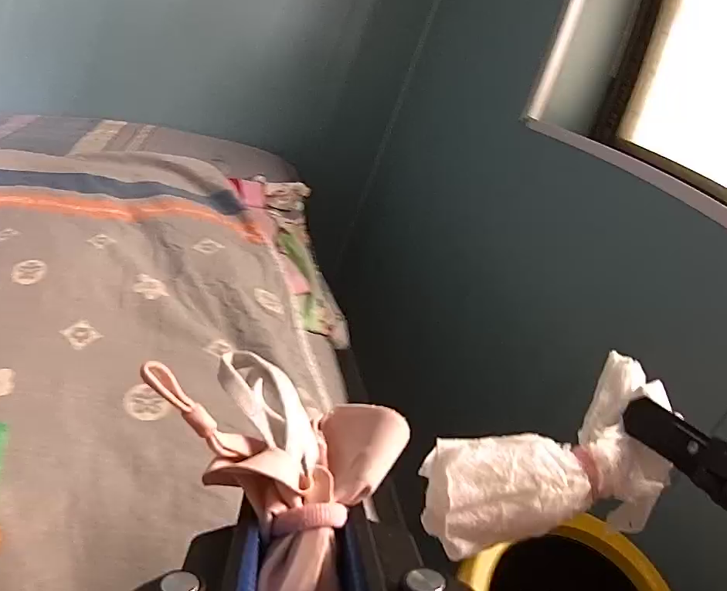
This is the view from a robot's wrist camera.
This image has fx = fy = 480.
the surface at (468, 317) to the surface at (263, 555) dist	93.0 cm.
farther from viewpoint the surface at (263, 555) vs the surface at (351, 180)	The surface at (351, 180).
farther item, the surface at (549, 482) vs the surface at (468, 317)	The surface at (468, 317).
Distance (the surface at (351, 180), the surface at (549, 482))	167.0 cm.
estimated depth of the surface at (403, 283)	132.4 cm.
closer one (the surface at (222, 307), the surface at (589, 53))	The surface at (222, 307).
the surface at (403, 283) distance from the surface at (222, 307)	81.8 cm.
